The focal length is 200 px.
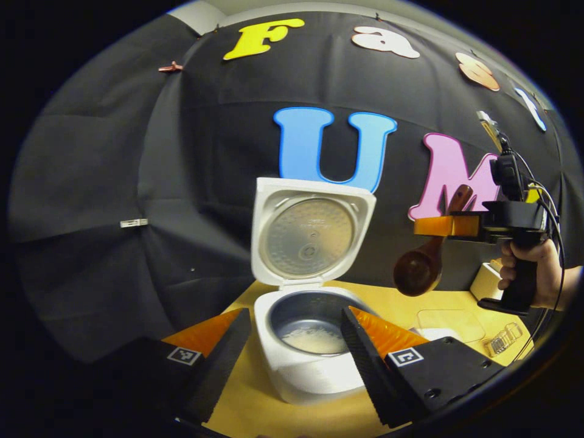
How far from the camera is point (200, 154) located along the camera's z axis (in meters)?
0.585

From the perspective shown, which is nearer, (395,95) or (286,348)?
(286,348)

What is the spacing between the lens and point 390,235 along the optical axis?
0.556 metres

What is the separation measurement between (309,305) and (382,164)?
17.87 inches

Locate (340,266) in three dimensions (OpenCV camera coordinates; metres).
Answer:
(0.113, 0.127, 0.434)

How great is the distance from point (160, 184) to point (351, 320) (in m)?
0.718

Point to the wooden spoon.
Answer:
(425, 258)

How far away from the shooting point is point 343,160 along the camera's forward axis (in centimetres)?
49.8

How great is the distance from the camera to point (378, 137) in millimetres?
446

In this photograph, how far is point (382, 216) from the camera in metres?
0.537

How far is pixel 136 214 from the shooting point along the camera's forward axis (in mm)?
525

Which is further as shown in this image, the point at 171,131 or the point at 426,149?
the point at 171,131

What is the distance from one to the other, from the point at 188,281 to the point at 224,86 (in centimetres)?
82.8

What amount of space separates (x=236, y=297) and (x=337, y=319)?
538mm

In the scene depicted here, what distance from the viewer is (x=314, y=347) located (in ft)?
1.134

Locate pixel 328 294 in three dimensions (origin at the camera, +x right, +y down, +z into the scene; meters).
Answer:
(0.083, 0.193, 0.407)

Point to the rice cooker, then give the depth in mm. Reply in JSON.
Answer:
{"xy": [306, 340], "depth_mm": 363}

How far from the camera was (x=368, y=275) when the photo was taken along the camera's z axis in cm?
65.5
